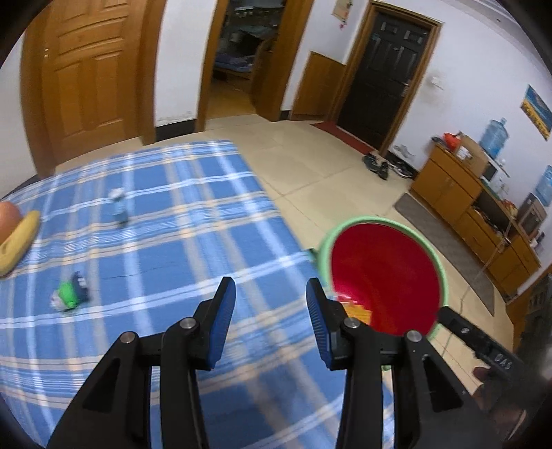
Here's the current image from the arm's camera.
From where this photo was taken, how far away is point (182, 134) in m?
approximately 1.47 metres
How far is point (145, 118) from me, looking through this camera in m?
approximately 1.15 metres
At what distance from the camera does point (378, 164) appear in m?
approximately 1.84 metres
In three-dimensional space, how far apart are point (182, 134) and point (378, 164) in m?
approximately 1.81 metres
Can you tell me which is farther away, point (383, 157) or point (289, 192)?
point (383, 157)
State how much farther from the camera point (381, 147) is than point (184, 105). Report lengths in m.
approximately 0.93 metres
